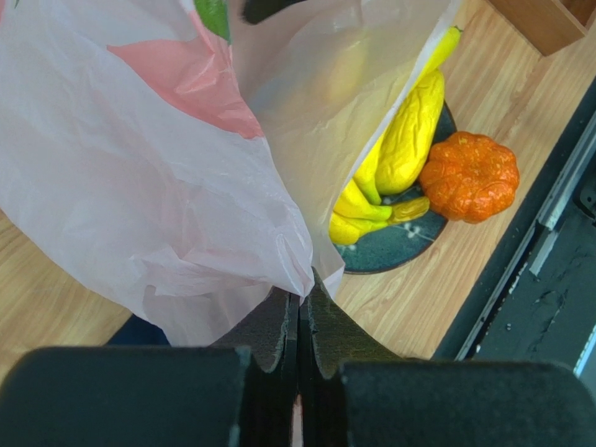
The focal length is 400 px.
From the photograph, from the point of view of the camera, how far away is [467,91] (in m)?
0.425

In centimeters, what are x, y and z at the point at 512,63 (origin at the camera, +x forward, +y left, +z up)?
(44.6, -24.0, 17.9)

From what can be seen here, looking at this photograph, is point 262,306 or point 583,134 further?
point 583,134

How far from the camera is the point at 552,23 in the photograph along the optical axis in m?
0.423

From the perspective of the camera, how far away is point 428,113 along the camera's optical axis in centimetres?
33.9

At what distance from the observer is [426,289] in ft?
1.290

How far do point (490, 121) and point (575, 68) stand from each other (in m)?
0.150

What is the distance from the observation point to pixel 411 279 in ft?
1.278

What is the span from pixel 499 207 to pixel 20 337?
1.269 feet

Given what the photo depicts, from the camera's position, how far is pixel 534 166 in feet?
1.457

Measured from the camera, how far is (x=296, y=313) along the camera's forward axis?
0.335ft

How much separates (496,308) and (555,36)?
0.301 meters

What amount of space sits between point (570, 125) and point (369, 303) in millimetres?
327

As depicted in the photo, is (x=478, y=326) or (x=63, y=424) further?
(x=478, y=326)

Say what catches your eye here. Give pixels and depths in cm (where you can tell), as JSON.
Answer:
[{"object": "bananas", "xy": [406, 140], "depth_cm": 33.9}, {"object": "film", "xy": [131, 158]}]

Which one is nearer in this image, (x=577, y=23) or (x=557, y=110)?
(x=577, y=23)

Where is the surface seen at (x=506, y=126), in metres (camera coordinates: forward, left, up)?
(0.437, -0.228, 0.106)

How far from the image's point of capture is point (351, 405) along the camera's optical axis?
0.112ft
